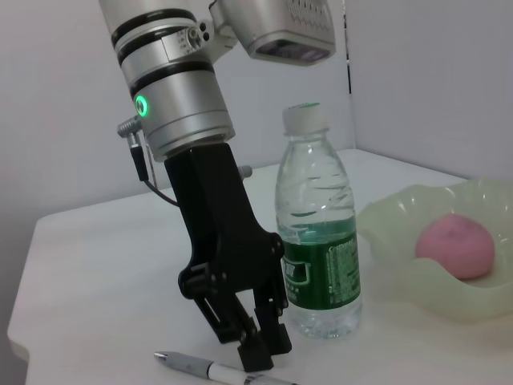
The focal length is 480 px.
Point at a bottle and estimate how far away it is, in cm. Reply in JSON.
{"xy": [317, 220], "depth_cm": 34.7}
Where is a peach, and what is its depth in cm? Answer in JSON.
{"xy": [454, 245], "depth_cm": 42.5}
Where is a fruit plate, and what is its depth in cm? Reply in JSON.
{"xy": [401, 210], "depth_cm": 50.1}
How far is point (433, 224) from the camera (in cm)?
45.1
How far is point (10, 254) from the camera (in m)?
0.834
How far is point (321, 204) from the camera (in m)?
0.345
